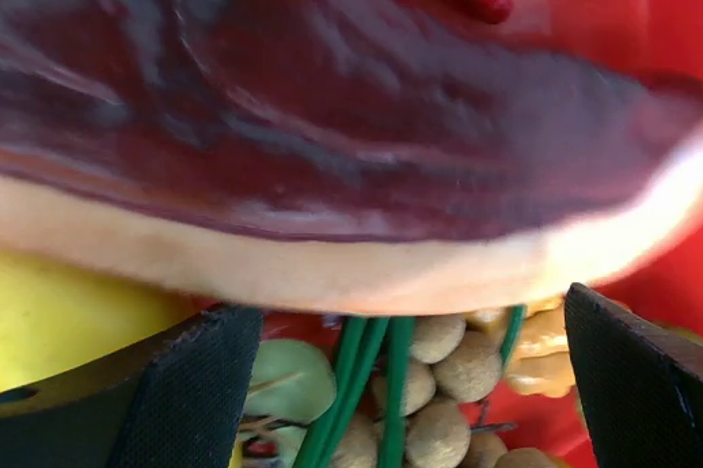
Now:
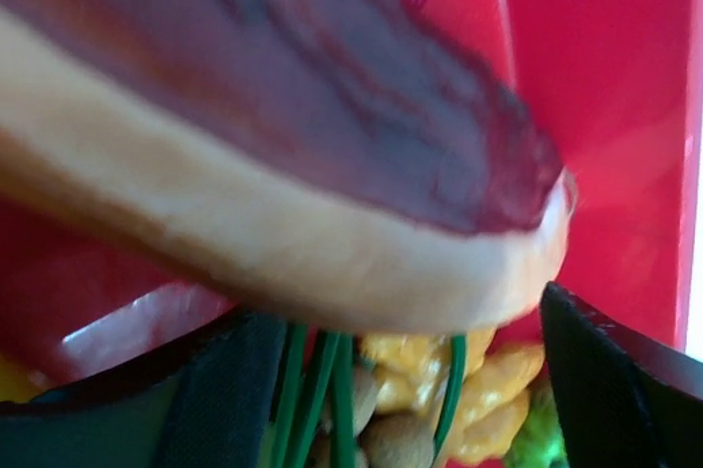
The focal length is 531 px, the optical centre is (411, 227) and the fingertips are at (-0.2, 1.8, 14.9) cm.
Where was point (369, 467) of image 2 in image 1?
[438, 386]
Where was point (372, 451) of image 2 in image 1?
[444, 373]
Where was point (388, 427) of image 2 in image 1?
[460, 354]
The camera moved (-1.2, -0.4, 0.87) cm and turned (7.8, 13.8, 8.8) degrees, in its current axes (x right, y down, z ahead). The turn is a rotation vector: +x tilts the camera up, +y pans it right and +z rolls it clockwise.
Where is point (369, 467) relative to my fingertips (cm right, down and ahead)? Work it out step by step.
Same point in image 1: (438, 386)
Lens distortion: small
Corrected for the turn = (438, 386) rotated by (-7.8, -13.8, -8.8) degrees = (339, 475)
Disparity in x = 339 - 369 = -30 px
Pixels from centre = 339 - 411 = -72 px
Depth = (focal length * move right - pixels from centre * move ahead) / disparity = (531 * (-1.2) - (-72) * 0.87) / (-30) = (-637.2 - (-62.64)) / (-30) = -574.56 / (-30) = 19.2 cm
Right of the camera = (x - centre x) * depth / focal length = (369 - 411) * 19.2 / 531 = -1.5 cm
Down from the camera = (y - centre y) * depth / focal length = (467 - 227) * 19.2 / 531 = 8.7 cm
Offset = (right, down, depth) - fingertips = (-1.5, 8.7, 19.2) - (-0.2, 1.8, 14.9) = (-1.3, 6.9, 4.3) cm
Would the fingertips close on that exact spot? no
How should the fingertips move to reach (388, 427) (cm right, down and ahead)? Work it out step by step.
Same point in image 1: (460, 354)
Lens distortion: small
Corrected for the turn = (460, 354) rotated by (-7.8, -13.8, -8.8) degrees = (357, 434)
Disparity in x = 357 - 388 = -31 px
Pixels from centre = 357 - 411 = -54 px
Depth = (focal length * move right - pixels from centre * move ahead) / disparity = (531 * (-1.2) - (-54) * 0.87) / (-31) = (-637.2 - (-46.98)) / (-31) = -590.22 / (-31) = 19.0 cm
Right of the camera = (x - centre x) * depth / focal length = (388 - 411) * 19.0 / 531 = -0.8 cm
Down from the camera = (y - centre y) * depth / focal length = (427 - 227) * 19.0 / 531 = 7.2 cm
Offset = (right, down, depth) - fingertips = (-0.8, 7.2, 19.0) - (-0.2, 1.8, 14.9) = (-0.6, 5.4, 4.1) cm
Would the fingertips close on that exact spot? no
